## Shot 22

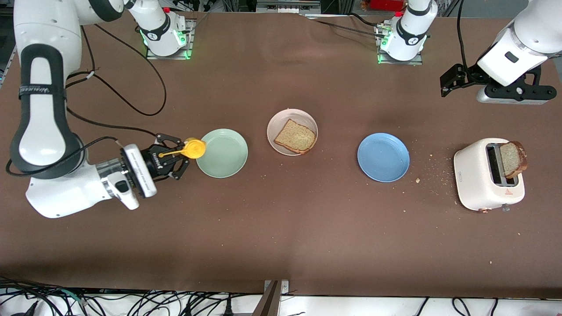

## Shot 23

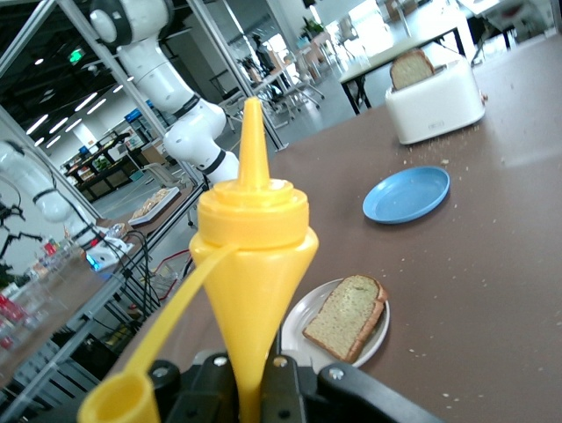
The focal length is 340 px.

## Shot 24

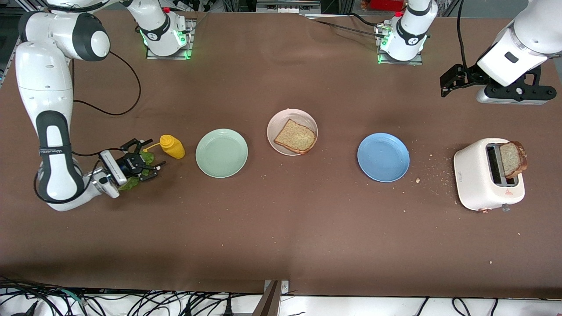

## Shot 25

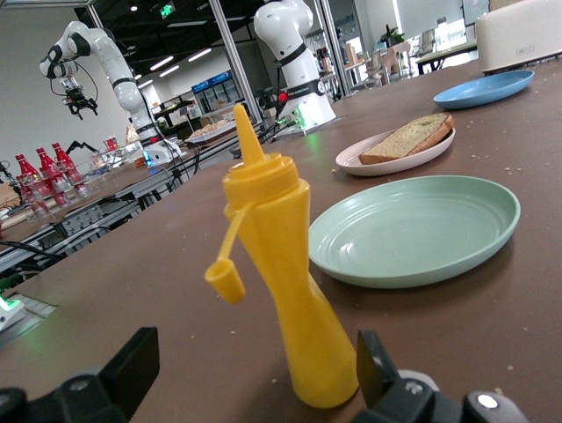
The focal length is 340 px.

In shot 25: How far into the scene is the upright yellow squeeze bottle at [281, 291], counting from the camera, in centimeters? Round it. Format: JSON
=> {"value_cm": 17}
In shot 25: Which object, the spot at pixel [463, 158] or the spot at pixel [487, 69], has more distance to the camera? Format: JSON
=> {"value": "spot at pixel [487, 69]"}
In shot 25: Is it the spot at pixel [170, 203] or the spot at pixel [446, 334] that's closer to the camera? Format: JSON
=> {"value": "spot at pixel [446, 334]"}
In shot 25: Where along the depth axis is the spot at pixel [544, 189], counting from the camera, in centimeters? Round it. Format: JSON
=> {"value_cm": 34}
